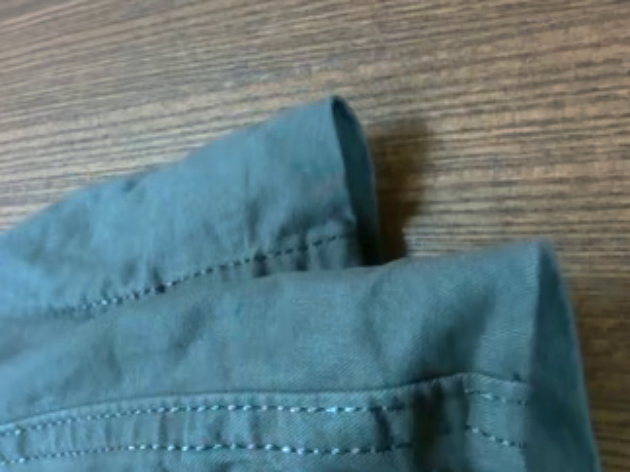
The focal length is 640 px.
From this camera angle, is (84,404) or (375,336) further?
(84,404)

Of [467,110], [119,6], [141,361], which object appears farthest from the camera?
[119,6]

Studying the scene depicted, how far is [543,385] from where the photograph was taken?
4.08 inches

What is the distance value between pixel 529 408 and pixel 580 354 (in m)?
0.013

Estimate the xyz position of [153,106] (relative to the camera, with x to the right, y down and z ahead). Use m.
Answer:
(-0.044, -0.036, 0.182)

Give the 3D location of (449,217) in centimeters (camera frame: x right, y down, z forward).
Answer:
(2.7, -0.4, 12.5)

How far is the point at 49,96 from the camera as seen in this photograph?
0.689 ft

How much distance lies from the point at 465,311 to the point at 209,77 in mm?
98

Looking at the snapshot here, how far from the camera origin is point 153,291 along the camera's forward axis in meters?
0.161

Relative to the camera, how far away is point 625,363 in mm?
101

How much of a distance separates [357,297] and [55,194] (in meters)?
0.115

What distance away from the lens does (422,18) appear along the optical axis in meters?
0.140

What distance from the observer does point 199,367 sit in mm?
145

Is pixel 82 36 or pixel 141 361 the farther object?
pixel 82 36

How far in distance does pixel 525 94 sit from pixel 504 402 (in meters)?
0.059

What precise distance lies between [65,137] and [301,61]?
0.282ft

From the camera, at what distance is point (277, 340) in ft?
0.440

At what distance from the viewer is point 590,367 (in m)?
0.104

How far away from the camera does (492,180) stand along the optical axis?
4.80 inches

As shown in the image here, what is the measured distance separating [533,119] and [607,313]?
4.0cm

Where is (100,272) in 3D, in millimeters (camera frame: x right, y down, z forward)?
(-56, 10, 170)

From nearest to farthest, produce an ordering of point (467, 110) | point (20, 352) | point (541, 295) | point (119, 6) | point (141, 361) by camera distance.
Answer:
point (541, 295), point (467, 110), point (141, 361), point (20, 352), point (119, 6)
